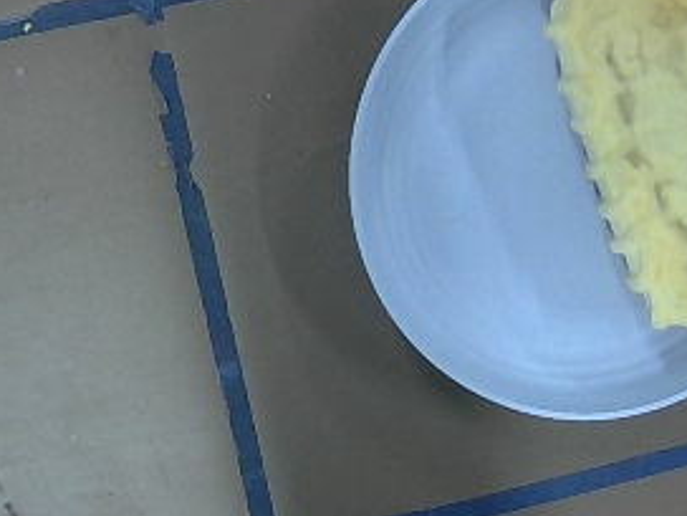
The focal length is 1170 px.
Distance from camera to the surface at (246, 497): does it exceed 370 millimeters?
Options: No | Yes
Yes
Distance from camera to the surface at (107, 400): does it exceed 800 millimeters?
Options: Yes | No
No
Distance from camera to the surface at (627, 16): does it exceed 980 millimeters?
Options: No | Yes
No
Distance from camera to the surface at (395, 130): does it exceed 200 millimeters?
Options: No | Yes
Yes
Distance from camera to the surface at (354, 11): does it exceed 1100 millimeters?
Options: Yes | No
No
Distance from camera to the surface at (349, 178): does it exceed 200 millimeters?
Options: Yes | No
Yes
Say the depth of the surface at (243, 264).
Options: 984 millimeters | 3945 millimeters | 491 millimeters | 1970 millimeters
491 millimeters
